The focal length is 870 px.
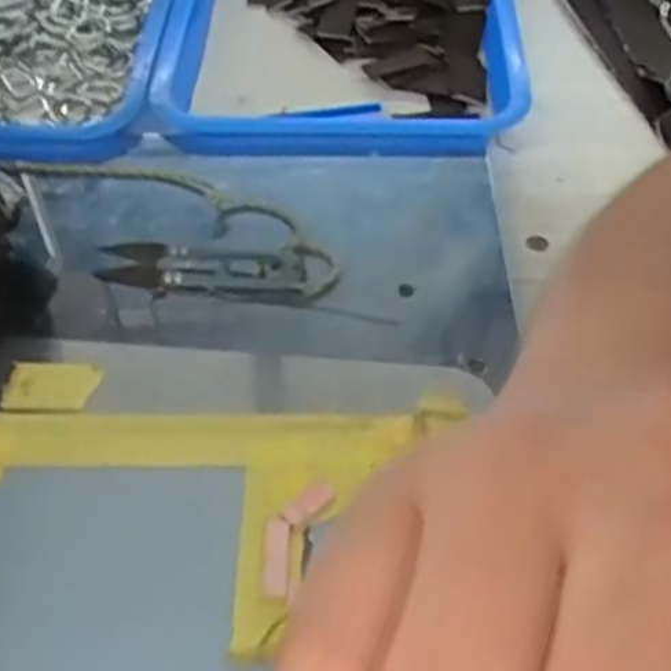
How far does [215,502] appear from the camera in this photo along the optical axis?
35.0cm

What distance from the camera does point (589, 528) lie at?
112 millimetres

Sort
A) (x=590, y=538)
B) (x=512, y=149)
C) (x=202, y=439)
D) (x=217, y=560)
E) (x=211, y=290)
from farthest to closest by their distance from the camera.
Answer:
1. (x=512, y=149)
2. (x=211, y=290)
3. (x=202, y=439)
4. (x=217, y=560)
5. (x=590, y=538)

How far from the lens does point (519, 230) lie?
470 mm

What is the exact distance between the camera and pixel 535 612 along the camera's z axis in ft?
0.353

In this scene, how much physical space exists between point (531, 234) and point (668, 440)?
370mm

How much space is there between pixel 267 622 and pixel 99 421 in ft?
0.382

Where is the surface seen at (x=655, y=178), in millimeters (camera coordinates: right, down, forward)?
(119, -59, 323)

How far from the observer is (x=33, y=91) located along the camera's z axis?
54.2cm

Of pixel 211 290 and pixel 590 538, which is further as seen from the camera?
pixel 211 290

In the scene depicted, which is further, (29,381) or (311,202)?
(311,202)

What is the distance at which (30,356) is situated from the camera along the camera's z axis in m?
0.398

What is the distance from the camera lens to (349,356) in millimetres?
399

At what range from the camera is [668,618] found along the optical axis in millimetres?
101

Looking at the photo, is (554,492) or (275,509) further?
(275,509)

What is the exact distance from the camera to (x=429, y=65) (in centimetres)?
55.6

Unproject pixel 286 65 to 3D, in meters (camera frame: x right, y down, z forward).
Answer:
(-0.033, -0.181, 0.583)

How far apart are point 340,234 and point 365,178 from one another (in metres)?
0.045

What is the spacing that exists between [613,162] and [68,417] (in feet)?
1.124

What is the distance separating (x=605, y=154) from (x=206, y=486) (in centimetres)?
32.4

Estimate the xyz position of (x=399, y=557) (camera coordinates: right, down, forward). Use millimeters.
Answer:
(9, 32, 124)

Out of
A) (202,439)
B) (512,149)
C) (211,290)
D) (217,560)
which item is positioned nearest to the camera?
(217,560)

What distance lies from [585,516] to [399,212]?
35.8 centimetres
